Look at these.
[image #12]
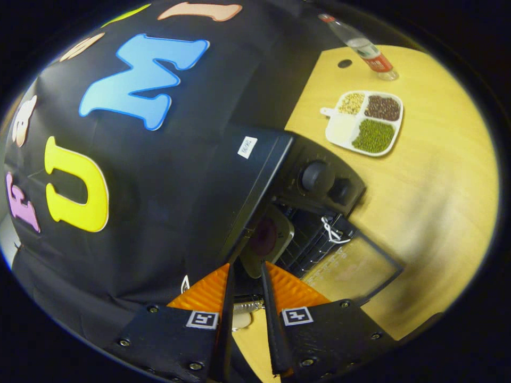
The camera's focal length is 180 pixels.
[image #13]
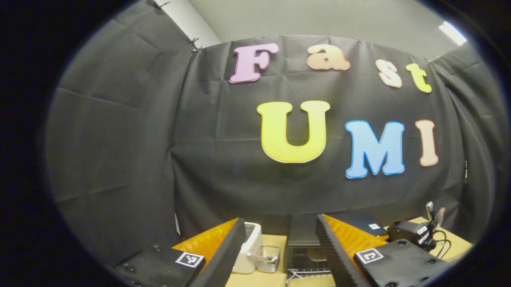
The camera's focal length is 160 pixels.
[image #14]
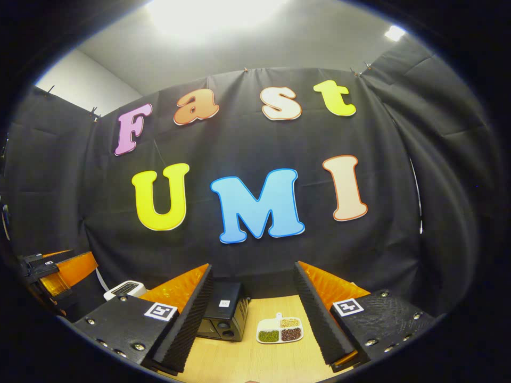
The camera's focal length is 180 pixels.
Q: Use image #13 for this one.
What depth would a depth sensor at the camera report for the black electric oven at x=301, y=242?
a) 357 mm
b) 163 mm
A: a
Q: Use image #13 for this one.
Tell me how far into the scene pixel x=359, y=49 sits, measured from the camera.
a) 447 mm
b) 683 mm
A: b
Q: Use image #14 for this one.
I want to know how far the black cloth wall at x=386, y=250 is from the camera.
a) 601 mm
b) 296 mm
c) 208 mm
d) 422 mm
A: a
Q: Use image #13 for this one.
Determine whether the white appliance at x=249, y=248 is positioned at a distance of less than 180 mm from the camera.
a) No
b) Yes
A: a
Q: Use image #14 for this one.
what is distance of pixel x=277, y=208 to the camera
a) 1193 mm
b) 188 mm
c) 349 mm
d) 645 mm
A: d
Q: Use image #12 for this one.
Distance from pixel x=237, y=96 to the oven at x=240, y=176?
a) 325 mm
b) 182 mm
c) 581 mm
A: a
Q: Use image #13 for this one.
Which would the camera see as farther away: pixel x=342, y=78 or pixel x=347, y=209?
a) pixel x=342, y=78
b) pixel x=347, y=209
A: a
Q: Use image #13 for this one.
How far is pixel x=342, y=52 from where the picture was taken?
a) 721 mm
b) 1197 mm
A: a
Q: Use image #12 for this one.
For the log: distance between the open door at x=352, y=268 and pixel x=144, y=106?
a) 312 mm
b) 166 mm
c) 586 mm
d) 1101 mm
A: c
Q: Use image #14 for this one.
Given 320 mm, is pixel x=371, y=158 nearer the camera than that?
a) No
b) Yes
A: a
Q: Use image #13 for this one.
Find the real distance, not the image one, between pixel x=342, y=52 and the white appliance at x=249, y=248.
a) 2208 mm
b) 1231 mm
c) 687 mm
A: b
